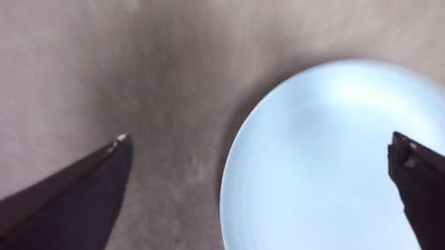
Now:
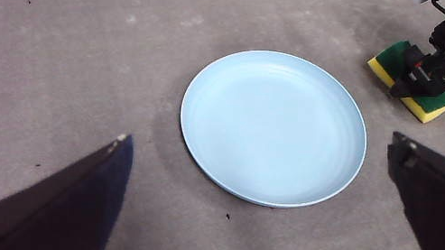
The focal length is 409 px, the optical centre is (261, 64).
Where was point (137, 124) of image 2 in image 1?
[160, 208]
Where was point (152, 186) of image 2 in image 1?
out of view
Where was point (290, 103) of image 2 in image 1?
[383, 153]
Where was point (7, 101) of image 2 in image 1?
out of view
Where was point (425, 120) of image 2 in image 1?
out of view
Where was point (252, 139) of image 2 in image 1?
[327, 227]
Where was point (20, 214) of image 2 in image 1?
on the gripper
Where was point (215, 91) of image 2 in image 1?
[269, 142]
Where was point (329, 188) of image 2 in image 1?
out of view
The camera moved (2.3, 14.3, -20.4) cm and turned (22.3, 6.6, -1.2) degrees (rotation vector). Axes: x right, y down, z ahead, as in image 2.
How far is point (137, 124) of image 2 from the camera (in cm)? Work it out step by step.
In image 1: (160, 208)
Lens distortion: small
Without the rotation = (160, 208) rotated by (-22.3, -6.6, 1.2) degrees = (66, 438)
Parallax in y = 438 - 124 = 314 px
Pixels from centre = 438 - 64 = 374 px
Depth = (focal length · move down - pixels from centre · move ahead) / parallax = (409 · 14.3 - 374 · (-20.4)) / 314 = (5848.7 - (-7629.6)) / 314 = 13478.3 / 314 = 42.9 cm
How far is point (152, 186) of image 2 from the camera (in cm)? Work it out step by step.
In image 1: out of view, so can't triangulate
Depth ≈ 38.6 cm
